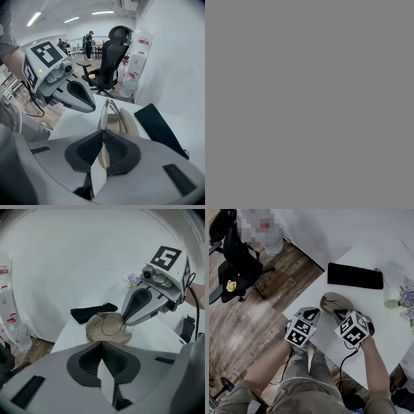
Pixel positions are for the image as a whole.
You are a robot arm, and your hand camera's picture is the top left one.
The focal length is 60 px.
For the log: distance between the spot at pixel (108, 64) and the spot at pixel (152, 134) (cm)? Estimated: 79.3 centimetres.
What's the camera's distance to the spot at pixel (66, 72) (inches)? Maybe 4.9 inches.
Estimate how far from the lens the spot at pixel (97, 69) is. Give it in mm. It's 1087 millimetres away.
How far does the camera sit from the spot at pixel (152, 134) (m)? Its depth is about 0.175 metres.
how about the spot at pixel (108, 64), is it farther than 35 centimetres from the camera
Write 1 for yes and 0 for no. 1
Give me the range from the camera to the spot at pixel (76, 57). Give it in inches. Its depth is about 134.1 inches.
